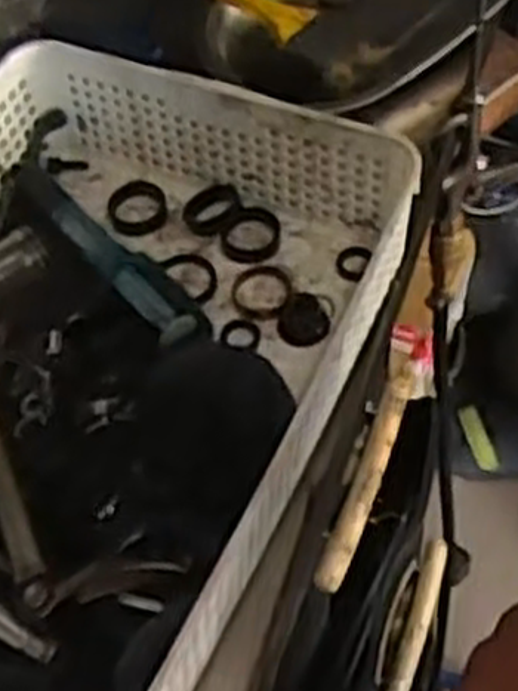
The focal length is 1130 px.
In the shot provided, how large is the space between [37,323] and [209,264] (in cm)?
10.0

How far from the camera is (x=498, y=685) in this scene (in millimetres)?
400

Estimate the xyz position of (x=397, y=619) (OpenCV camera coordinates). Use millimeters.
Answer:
(99, 195, 842)

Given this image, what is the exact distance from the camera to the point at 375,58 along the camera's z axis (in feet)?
2.29

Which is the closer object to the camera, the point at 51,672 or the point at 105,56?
the point at 51,672

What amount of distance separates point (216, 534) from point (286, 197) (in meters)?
0.21

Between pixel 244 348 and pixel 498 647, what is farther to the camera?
pixel 244 348

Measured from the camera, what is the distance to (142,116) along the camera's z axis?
2.078 feet

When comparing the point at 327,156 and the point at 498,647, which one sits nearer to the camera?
the point at 498,647

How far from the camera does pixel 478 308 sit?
4.435 ft

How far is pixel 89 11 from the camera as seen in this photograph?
0.78 metres

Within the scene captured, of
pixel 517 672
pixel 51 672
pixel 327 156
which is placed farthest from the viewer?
pixel 327 156

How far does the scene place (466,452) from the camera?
4.742 feet

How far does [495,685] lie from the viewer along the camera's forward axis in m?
0.40

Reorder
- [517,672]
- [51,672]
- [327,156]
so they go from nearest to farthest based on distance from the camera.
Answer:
[517,672] → [51,672] → [327,156]

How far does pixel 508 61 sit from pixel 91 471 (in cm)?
83.2

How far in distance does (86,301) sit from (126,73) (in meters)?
0.13

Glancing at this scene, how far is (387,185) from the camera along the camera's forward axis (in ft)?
1.94

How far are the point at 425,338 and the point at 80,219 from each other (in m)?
0.53

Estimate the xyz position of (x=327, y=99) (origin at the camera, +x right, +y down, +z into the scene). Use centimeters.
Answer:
(4.1, -14.8, 67.4)

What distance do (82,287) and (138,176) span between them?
0.10 metres

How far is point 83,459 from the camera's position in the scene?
1.834 feet

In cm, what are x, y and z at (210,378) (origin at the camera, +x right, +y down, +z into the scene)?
(-2.4, 1.6, 56.5)
